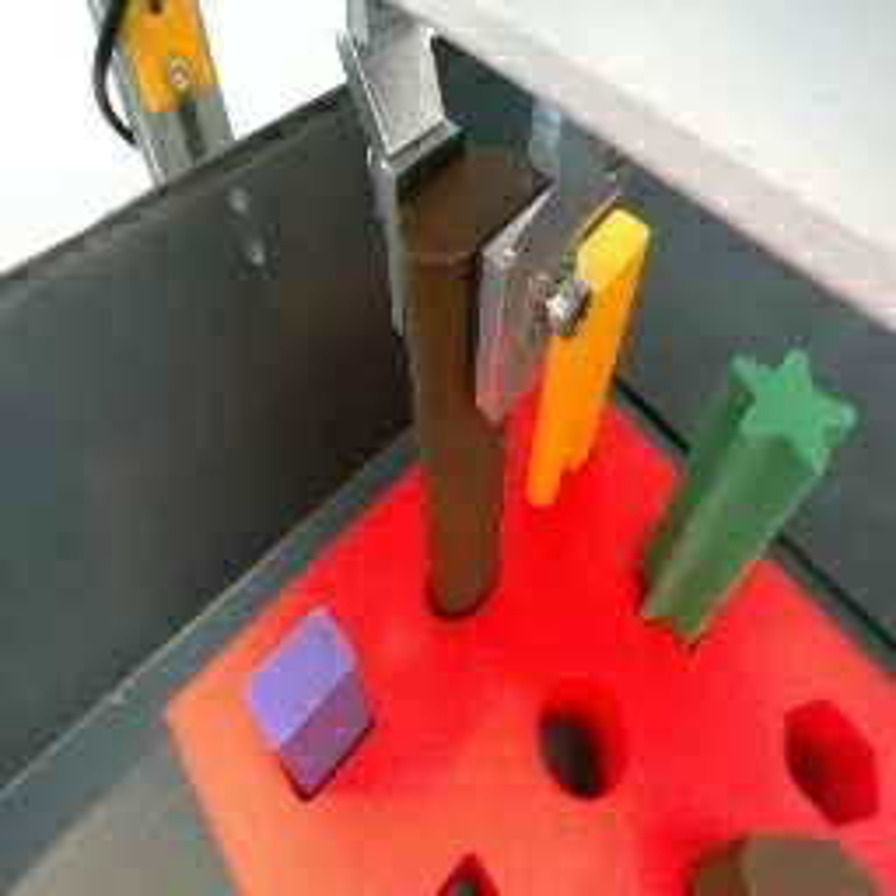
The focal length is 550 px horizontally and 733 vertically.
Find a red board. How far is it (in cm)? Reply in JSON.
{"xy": [453, 771], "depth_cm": 20.9}
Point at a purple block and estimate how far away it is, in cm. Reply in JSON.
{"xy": [309, 701], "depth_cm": 17.2}
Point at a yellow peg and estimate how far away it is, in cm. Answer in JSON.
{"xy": [575, 376], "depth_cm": 20.9}
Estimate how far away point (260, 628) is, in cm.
23.4
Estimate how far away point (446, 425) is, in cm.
15.5
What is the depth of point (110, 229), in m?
0.209
